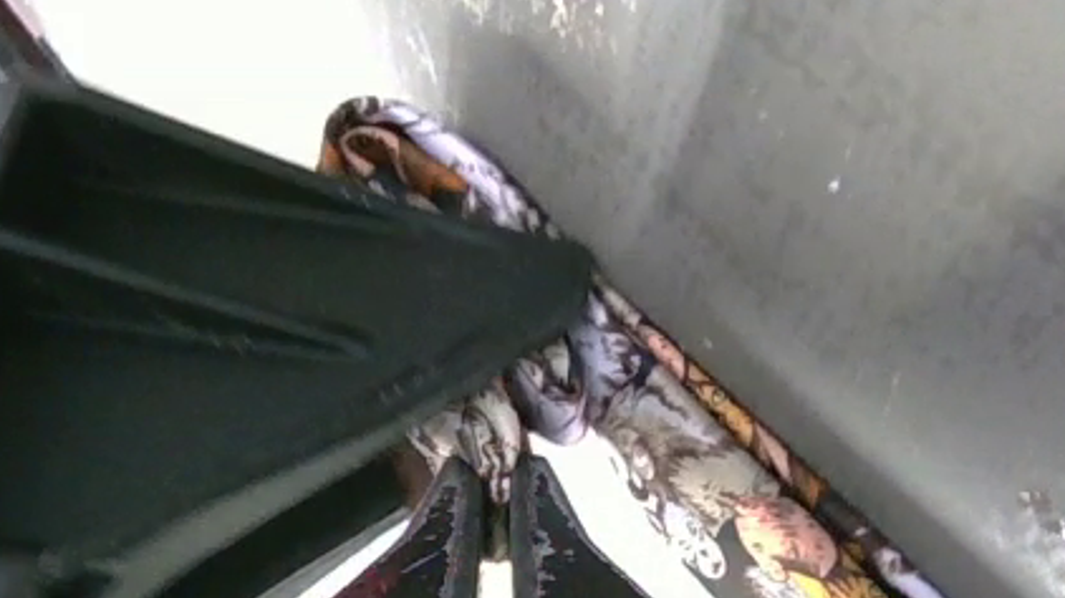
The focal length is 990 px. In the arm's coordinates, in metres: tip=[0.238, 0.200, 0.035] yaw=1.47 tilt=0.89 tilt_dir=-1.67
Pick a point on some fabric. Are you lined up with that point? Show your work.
Fabric: at (710, 473)
Going straight down, the gripper lands at: (578, 425)
Error right in the picture ≈ 0.024 m
Error up in the picture ≈ 0.012 m (measured in the arm's xy plane; from this camera angle, the point appears below the landing spot)
Picture right, in the arm's axes = (cos(yaw), sin(yaw)) = (cos(1.47), sin(1.47)) = (0.101, 0.995)
Picture up, in the arm's axes = (-sin(yaw), cos(yaw)) = (-0.995, 0.101)
Move = error right × picture right + error up × picture up = 0.024 × (0.101, 0.995) + 0.012 × (-0.995, 0.101) = (-0.010, 0.025) m
Goal = tip + move = (0.238, 0.200) + (-0.010, 0.025) = (0.228, 0.225) m
Length of the move = √((-0.010)² + 0.025²) = 0.027 m
Lined up (within 0.02 m)? 0.027 ≥ 0.02, so no
